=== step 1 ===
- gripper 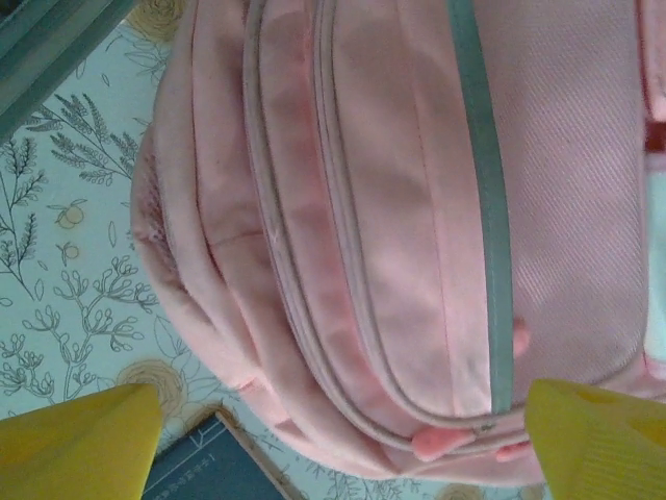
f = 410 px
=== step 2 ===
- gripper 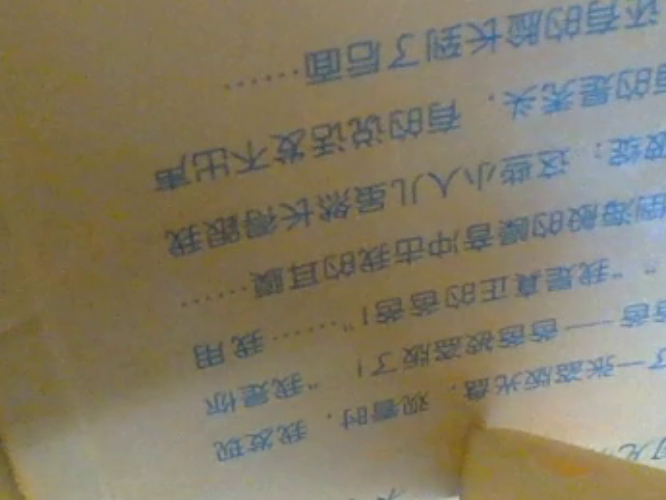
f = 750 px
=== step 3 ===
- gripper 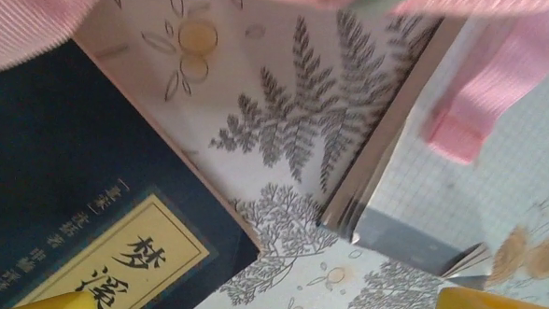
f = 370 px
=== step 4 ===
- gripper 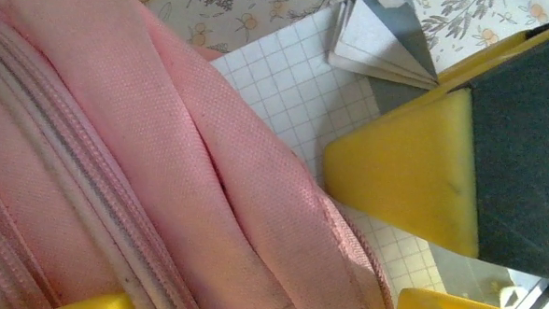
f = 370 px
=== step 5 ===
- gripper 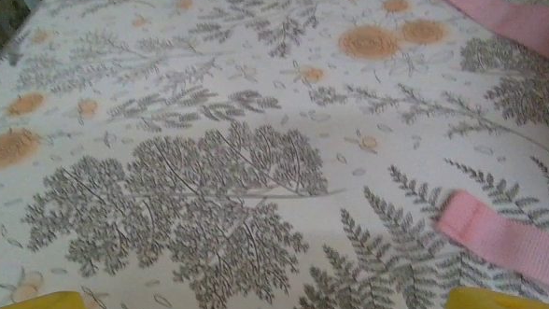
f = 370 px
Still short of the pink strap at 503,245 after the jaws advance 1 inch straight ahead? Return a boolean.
true

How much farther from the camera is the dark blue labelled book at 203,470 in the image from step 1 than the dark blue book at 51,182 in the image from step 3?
4.6 inches

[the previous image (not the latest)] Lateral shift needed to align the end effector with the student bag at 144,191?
left 1.1 inches

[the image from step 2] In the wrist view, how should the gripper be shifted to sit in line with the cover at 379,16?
right 0.4 inches, up 2.2 inches

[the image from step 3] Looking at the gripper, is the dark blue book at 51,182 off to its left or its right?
left

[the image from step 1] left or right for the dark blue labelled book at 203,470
left

